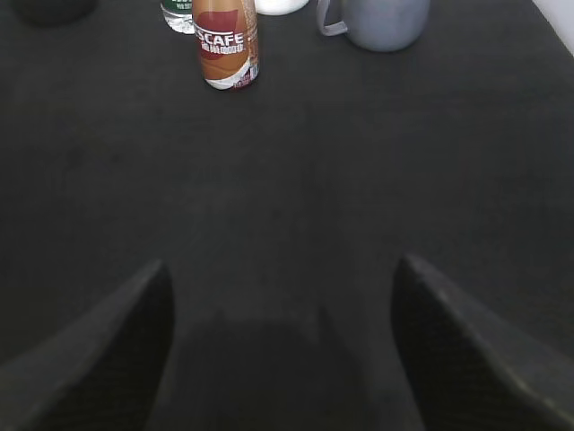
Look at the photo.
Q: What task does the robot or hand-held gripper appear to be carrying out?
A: The gripper appears to be empty and facing several items on a dark surface, possibly in preparation for picking one up.
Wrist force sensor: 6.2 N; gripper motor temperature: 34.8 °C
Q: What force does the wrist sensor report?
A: 6.2 N
Q: Which is nearer to us in this shot, pixel 387,416 or pixel 204,171? Format: JSON
A: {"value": "pixel 387,416"}
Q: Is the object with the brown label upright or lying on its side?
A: Upright
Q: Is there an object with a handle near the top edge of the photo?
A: Yes
Q: Can you see whether pixel 273,272 or the coffee bottle at 225,43 is farther from the camera? Format: JSON
A: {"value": "coffee bottle at 225,43"}
